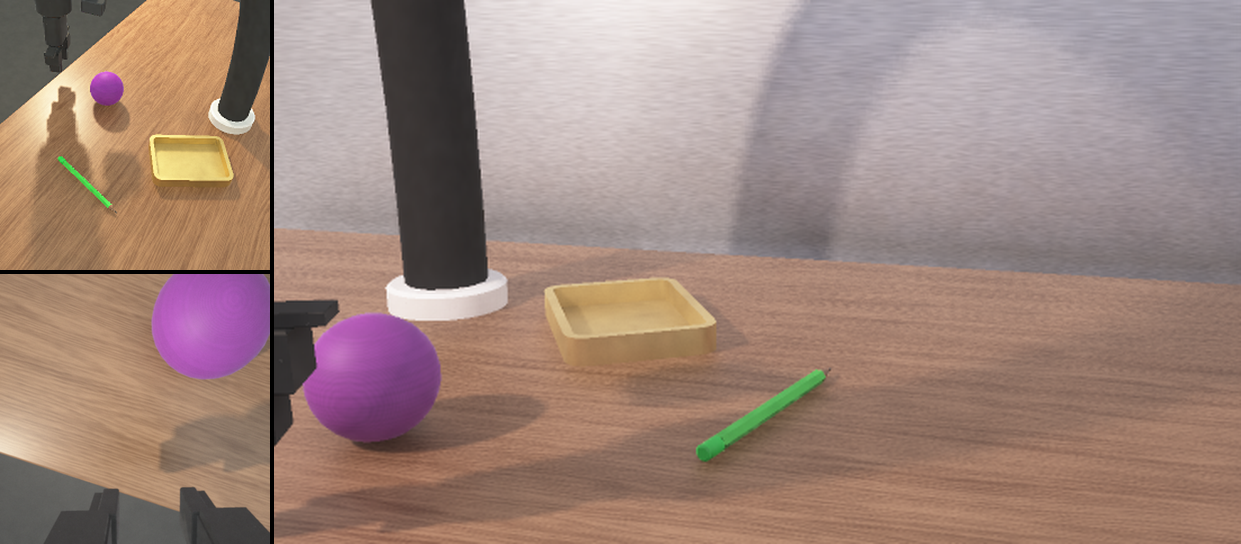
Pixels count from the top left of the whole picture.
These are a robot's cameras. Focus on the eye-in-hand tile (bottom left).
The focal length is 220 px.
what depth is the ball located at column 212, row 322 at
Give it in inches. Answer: Approx. 4.0 in
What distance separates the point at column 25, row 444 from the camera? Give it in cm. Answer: Approx. 16.8 cm
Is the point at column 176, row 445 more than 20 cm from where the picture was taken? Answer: No
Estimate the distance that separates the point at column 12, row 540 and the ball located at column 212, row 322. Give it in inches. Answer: Approx. 44.1 in
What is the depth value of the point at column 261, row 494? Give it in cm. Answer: Approx. 17.5 cm
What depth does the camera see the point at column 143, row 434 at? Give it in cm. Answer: Approx. 16.9 cm
